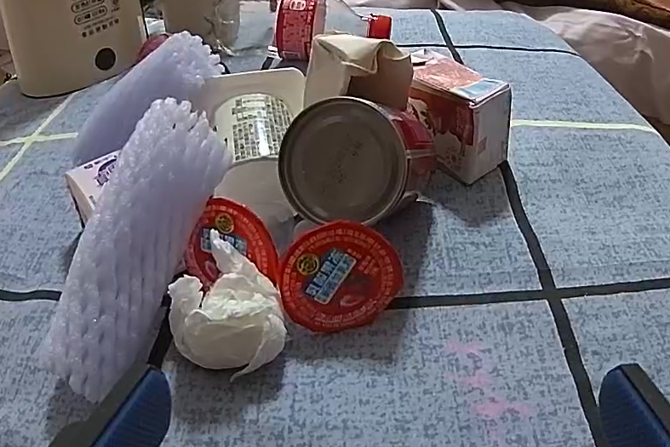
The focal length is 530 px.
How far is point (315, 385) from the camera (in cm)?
17.8
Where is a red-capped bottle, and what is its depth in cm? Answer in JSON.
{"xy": [318, 20], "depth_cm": 39.9}
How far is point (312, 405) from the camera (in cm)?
17.0
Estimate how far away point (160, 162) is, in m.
0.17
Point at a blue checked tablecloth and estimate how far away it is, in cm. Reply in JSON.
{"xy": [357, 441], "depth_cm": 16.1}
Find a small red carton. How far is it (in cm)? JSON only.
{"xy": [461, 122], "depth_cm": 26.3}
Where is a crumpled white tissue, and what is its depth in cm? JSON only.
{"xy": [225, 318], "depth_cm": 16.2}
